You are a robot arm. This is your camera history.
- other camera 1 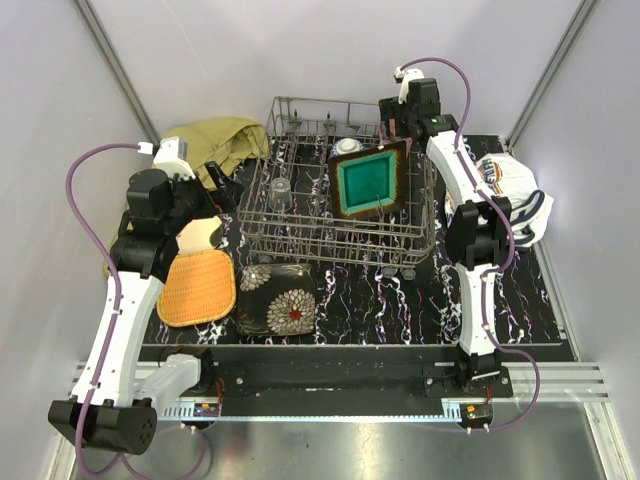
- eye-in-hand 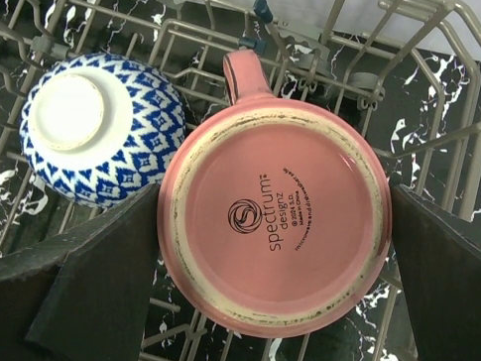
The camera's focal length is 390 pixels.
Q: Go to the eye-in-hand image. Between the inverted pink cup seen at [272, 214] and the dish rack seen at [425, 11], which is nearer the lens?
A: The inverted pink cup.
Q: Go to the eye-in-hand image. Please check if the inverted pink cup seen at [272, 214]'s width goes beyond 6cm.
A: Yes.
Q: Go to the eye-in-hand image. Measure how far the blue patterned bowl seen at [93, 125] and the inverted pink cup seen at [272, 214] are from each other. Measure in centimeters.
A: 15.9cm.
